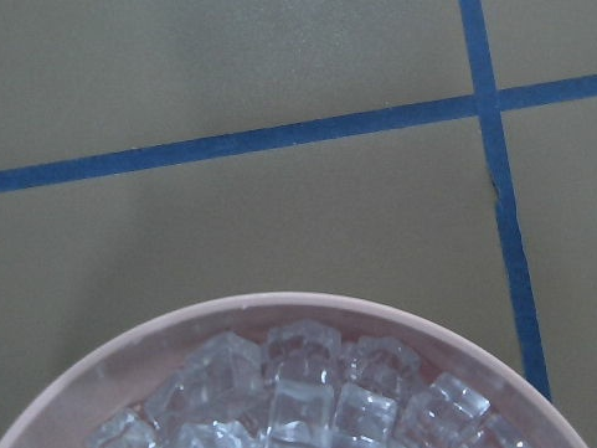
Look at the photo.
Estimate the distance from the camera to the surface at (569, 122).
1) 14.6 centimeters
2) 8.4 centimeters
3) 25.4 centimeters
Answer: 3
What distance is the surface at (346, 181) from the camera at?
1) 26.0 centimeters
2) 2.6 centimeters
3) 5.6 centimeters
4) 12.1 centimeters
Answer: 1
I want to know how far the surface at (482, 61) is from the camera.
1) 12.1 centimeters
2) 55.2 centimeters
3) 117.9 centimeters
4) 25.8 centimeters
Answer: 4
